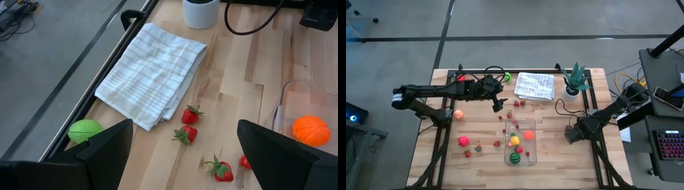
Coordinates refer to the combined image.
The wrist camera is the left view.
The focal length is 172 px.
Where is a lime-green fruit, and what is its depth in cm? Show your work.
Position in the image: (84, 131)
Endpoints: (69, 137), (98, 122)
Span in pixels = √((98 − 69)² + (137 − 122)²) = 33 px
True span ≈ 6.2 cm
Depth = focal length × true span / span in pixels = 172 × 6.2 / 33 = 32.3 cm
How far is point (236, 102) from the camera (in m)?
0.379
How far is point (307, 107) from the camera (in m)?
0.353
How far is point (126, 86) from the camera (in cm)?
40.9
